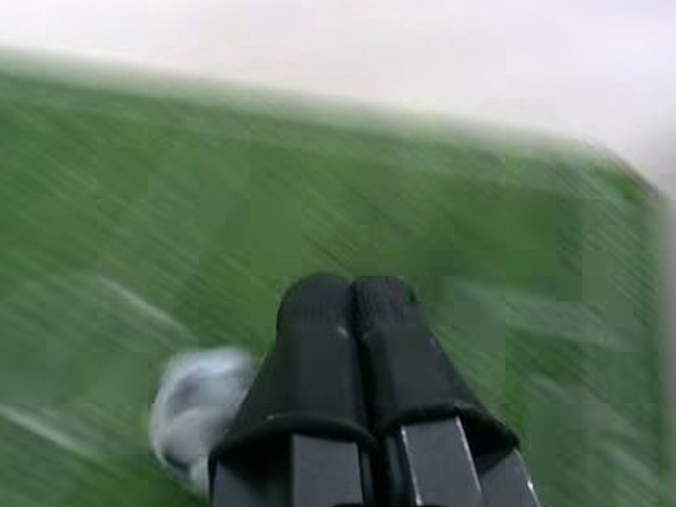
Query: Is the spot at pixel (235, 233) nearer to the camera than the spot at pixel (2, 94), or the other way round?
Result: the spot at pixel (235, 233)
Query: Is the gap between the camera and the spot at pixel (338, 235) smaller than 10 cm?
Result: no
Query: I'm trying to tell which is farther from the camera, the spot at pixel (74, 483) or the spot at pixel (643, 259).
Result: the spot at pixel (643, 259)
Query: Looking at this photo, what's the depth of the spot at pixel (224, 238)? Use cm. Round it.
Result: 16 cm
